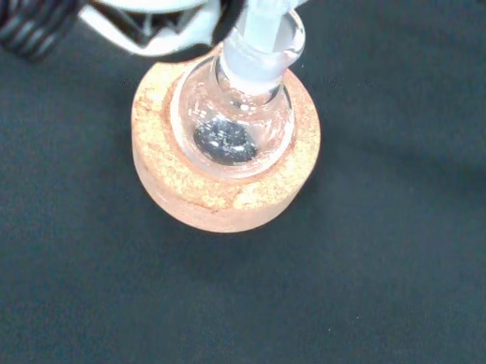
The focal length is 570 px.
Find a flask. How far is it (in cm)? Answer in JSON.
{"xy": [234, 127], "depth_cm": 22.5}
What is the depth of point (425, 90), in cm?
30.9
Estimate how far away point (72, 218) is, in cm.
23.9
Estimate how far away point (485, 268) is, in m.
0.29
